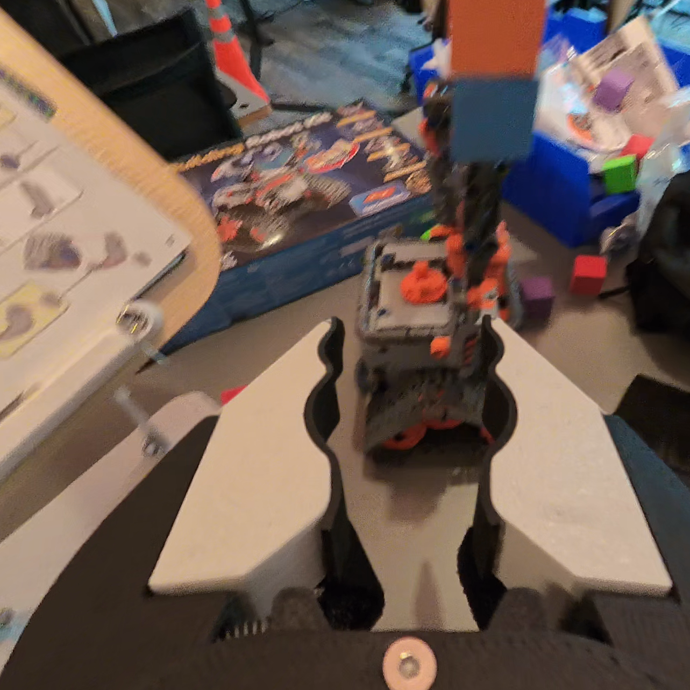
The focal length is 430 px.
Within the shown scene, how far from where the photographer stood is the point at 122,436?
391 mm

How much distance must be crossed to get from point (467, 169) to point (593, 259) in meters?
0.285

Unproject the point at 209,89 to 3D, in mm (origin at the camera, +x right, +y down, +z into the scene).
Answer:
(-339, -670, 1255)

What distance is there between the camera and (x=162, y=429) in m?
0.381

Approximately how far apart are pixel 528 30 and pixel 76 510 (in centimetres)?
40.0

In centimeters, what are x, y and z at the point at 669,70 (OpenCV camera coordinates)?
(34.3, -28.9, 42.1)

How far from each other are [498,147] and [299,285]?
31.5cm

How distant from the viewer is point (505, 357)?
0.348 feet

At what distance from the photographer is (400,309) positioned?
258mm

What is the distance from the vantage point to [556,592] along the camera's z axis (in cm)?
5.7

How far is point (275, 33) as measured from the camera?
158.42 inches

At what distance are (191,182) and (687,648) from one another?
0.543 meters

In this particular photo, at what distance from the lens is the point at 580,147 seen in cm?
39.4

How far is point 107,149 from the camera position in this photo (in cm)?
23.5

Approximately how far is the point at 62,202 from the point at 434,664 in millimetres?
232

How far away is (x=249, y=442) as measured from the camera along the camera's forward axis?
0.089 m

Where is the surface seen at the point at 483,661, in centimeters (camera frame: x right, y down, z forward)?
(1.6, 3.6, 4.6)
